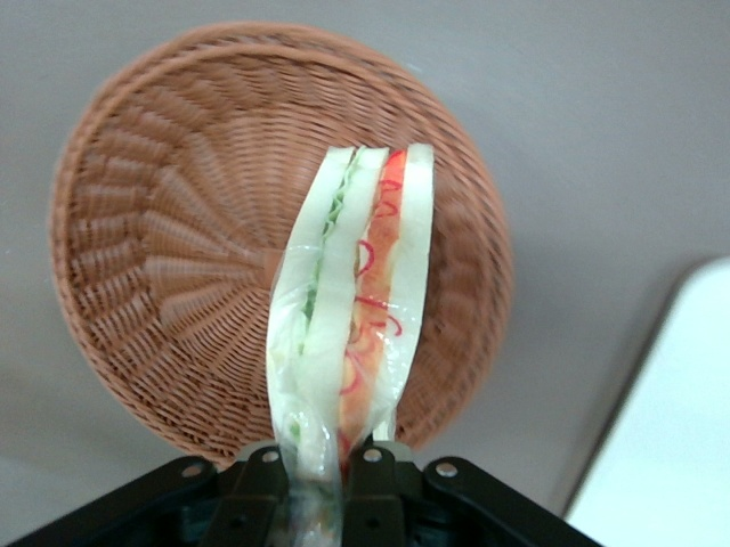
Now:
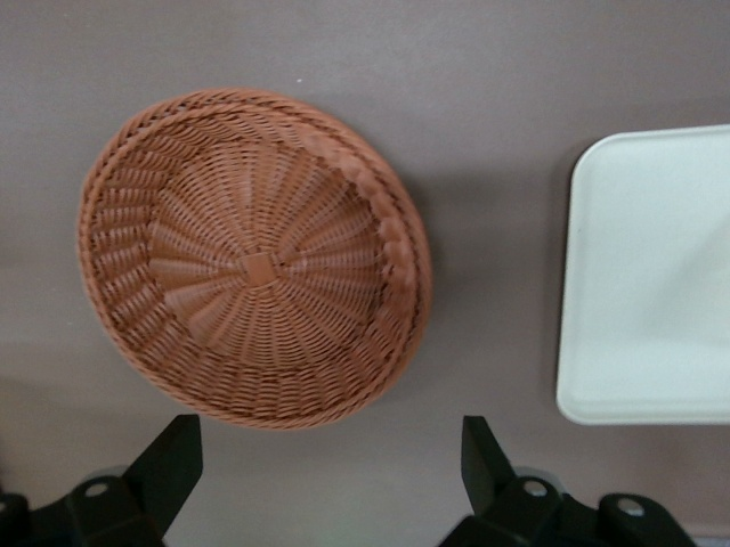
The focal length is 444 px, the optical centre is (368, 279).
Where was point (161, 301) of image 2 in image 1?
[139, 265]
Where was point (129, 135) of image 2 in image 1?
[190, 48]
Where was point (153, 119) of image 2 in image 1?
[230, 40]
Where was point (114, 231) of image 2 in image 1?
[117, 161]
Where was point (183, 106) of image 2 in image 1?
[276, 39]
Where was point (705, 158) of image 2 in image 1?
out of view
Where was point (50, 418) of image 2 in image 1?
out of view
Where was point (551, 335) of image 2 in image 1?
[582, 457]
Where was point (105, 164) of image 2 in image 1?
[140, 73]
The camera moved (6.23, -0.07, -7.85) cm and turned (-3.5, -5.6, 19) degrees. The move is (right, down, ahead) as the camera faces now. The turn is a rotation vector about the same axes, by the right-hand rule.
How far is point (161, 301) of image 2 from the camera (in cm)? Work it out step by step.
In image 1: (139, 265)
Lens distortion: small
With the camera's turn undone = (139, 265) rotated by (3.5, 5.6, -19) degrees = (194, 305)
Shift in x = 194 − 161 = 33 px
Pixels from centre = 194 − 368 = -174 px
Depth = (focal length × move right − pixels from centre × move ahead) ÷ shift = (444 × 6.23 − (-174) × (-7.85)) ÷ 33 = (2766.12 − 1365.9) ÷ 33 = 1400.22 ÷ 33 = 42.4 cm
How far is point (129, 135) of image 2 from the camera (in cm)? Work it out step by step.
In image 1: (190, 48)
Lens distortion: small
With the camera's turn undone = (190, 48) rotated by (3.5, 5.6, -19) degrees = (166, 87)
Shift in y = 87 − 135 = -48 px
Pixels from centre = 87 − 279 = -192 px
Depth = (focal length × move down − pixels from centre × move ahead) ÷ shift = (444 × (-0.07) − (-192) × (-7.85)) ÷ (-48) = (-31.08 − 1507.2) ÷ (-48) = -1538.28 ÷ (-48) = 32.0 cm
